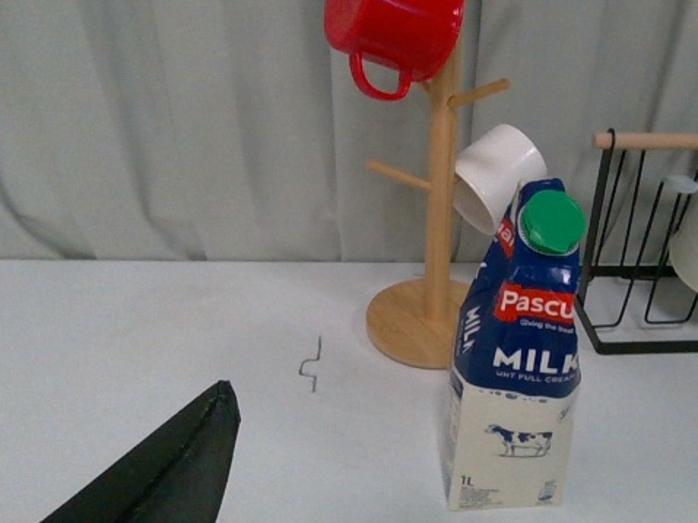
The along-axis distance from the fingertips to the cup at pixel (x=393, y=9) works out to thirty-one centimetres.
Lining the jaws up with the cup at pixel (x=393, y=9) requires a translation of two centimetres to the left and three centimetres up.
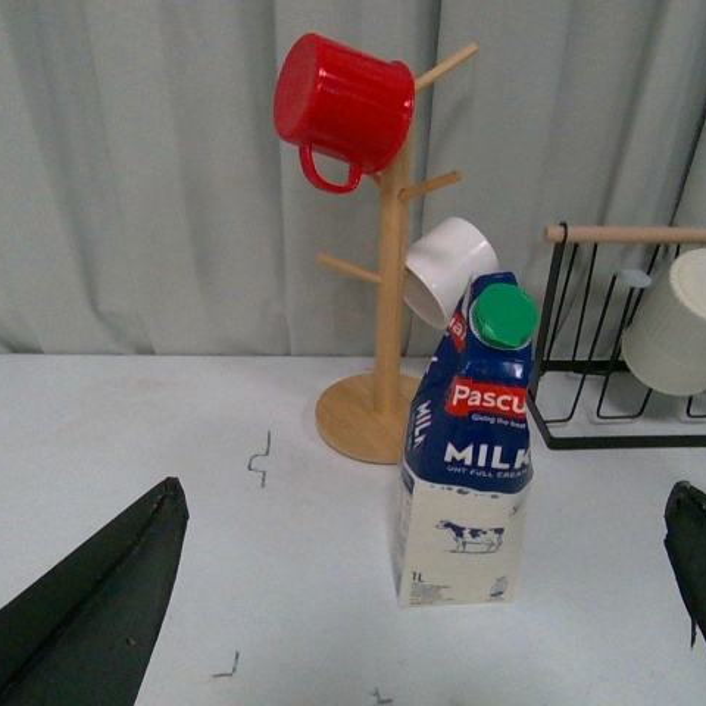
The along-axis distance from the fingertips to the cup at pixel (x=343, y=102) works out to thirty-one centimetres.
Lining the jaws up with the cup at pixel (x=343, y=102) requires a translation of two centimetres to the left and three centimetres up.
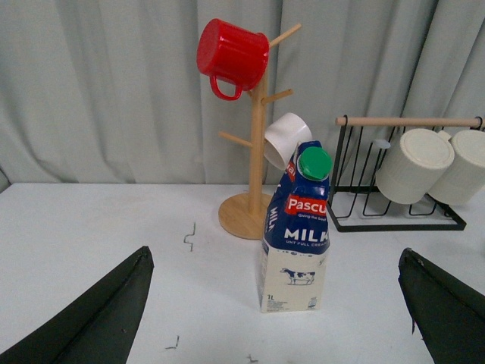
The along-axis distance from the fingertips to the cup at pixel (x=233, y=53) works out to thirty-one centimetres.
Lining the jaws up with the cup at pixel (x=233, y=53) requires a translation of two centimetres to the left and three centimetres up.
